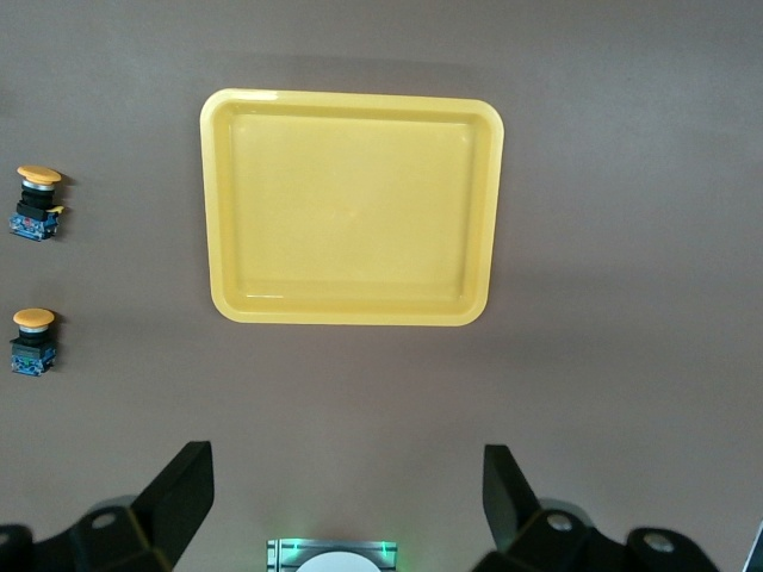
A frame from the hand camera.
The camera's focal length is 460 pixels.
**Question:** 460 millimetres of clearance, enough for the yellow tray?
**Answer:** Yes

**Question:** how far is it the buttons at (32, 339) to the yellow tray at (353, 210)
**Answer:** About 418 millimetres apart.

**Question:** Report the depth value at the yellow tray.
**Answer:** Maybe 554 millimetres.

